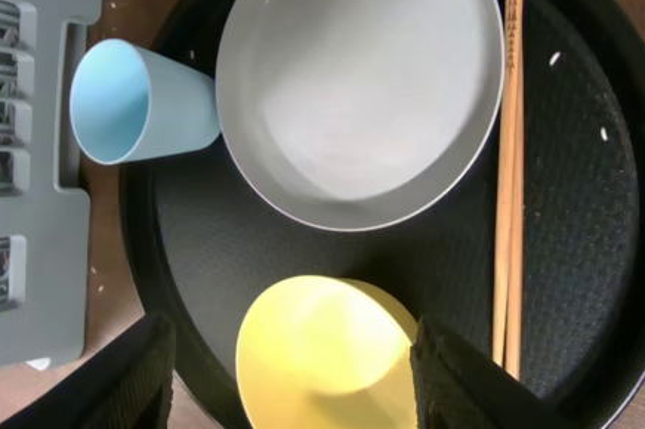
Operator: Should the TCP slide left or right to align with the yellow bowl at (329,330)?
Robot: right
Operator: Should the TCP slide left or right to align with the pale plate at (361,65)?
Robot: right
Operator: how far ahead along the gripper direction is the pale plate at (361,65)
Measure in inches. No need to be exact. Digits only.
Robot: 9
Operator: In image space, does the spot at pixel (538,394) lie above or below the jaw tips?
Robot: Below
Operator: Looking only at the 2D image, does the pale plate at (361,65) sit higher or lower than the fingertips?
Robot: Higher
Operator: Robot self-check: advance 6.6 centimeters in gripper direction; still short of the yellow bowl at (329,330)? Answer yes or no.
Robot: Yes
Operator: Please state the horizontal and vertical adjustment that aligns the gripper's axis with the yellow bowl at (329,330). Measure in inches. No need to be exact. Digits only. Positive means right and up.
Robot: 1, -6
